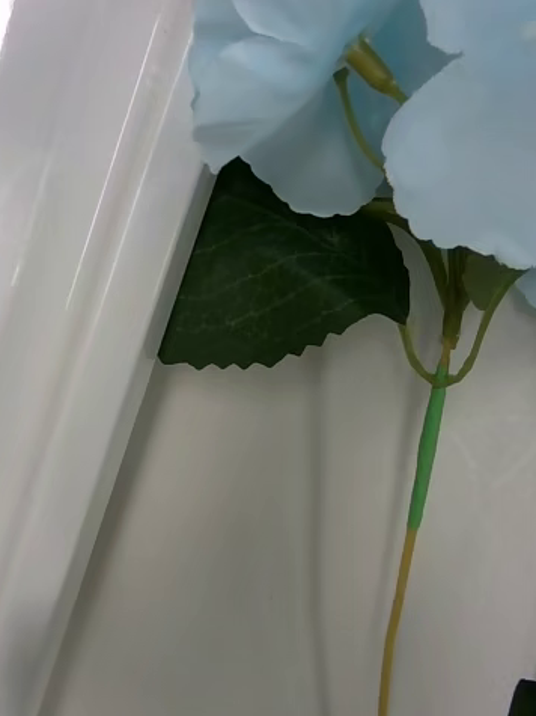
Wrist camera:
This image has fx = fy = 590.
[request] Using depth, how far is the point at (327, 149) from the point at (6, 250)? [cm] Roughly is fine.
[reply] Best guess: 8 centimeters.
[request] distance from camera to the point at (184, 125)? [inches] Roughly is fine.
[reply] 6 inches from the camera.
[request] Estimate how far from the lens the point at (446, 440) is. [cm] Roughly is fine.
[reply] Maybe 20 centimeters.
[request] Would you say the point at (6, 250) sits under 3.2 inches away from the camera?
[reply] no
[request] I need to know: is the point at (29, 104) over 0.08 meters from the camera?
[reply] yes
